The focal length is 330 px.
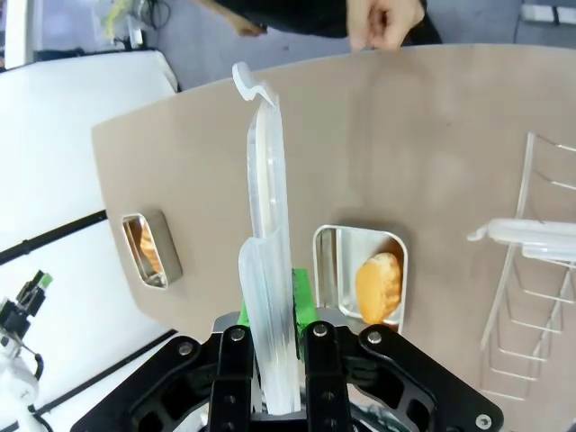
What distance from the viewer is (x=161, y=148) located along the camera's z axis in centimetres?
69.2

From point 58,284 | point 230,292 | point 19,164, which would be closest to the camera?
point 230,292

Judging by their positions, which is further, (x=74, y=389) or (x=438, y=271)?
(x=74, y=389)

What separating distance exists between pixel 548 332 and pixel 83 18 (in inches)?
102.15

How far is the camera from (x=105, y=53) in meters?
1.442

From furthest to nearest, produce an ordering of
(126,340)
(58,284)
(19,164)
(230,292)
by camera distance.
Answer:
(126,340), (58,284), (19,164), (230,292)

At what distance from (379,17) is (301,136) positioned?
0.208 meters

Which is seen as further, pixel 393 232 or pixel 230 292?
pixel 230 292

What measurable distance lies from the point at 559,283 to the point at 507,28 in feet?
3.212

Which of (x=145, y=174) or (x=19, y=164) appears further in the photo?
(x=19, y=164)

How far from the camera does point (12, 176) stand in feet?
3.496

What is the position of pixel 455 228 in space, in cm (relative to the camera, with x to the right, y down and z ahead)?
(20.1, 0.9, 36.6)

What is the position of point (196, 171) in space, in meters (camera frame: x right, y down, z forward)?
(-0.191, -0.098, 0.631)

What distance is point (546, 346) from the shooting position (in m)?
0.313

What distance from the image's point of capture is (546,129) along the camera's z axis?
0.895 feet

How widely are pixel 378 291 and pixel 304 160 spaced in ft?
0.699

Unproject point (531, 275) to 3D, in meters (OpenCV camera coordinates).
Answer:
(0.290, 0.067, 0.318)

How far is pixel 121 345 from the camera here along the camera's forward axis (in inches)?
65.37

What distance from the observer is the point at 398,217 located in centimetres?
40.9

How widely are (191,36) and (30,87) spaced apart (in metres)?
1.071

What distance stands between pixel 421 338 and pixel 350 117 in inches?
12.84

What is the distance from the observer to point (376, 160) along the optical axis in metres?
0.409

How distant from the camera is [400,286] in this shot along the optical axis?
421mm
